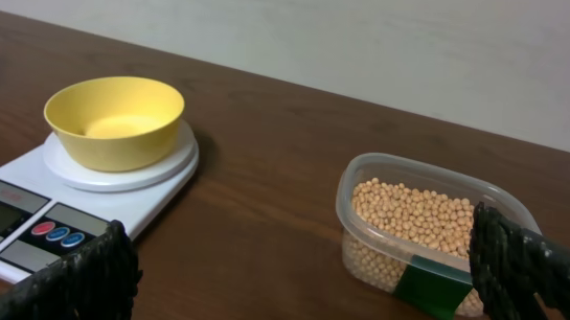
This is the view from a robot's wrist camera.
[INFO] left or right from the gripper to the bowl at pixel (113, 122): left
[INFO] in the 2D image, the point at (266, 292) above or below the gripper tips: below
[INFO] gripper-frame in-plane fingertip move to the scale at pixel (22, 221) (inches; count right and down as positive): -8.5, 4.2
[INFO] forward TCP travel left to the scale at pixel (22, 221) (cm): 14.1
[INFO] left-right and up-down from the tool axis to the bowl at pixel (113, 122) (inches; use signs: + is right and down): -7.6, 2.9
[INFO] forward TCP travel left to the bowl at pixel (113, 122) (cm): 26.0
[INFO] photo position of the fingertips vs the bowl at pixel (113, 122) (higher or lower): lower
